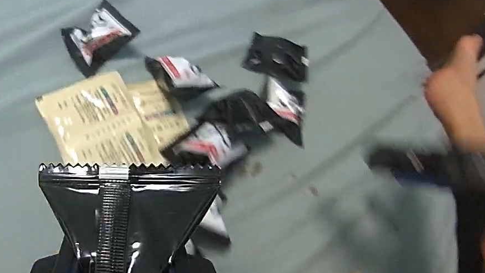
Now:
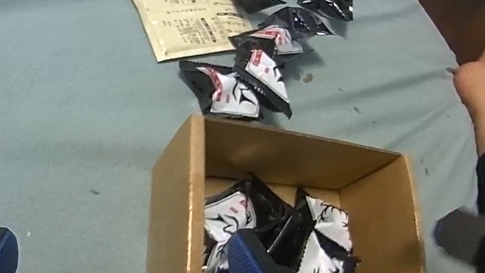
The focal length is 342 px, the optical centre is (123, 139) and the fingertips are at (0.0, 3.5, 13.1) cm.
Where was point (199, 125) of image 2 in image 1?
out of view
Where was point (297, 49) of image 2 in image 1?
[238, 151]
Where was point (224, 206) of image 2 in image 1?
out of view
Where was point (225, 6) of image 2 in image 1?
[155, 103]
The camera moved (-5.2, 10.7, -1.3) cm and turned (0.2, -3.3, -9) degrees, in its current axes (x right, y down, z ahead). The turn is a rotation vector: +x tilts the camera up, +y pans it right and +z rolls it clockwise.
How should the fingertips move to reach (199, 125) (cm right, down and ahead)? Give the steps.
Match in image 1: out of view, so can't triangulate
Depth ≈ 16.3 cm
Right of the camera = (x - centre x) * depth / focal length = (199 - 123) * 16.3 / 342 = 3.6 cm
Down from the camera = (y - centre y) * depth / focal length = (125 - 139) * 16.3 / 342 = -0.7 cm
From the fingertips = (right, down, depth) - fingertips = (3.6, -0.7, 16.3) - (0.0, 3.5, 13.1) = (3.6, -4.2, 3.2) cm
Between the fingers? no
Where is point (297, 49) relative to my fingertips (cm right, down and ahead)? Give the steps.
Match in image 1: (238, 151)
Lens distortion: too large to triangulate
Depth ≈ 26.6 cm
Right of the camera ≈ 15.3 cm
Down from the camera ≈ -7.9 cm
From the fingertips = (right, down, depth) - fingertips = (15.3, -7.9, 26.6) - (0.0, 3.5, 13.1) = (15.3, -11.4, 13.5) cm
Between the fingers? no
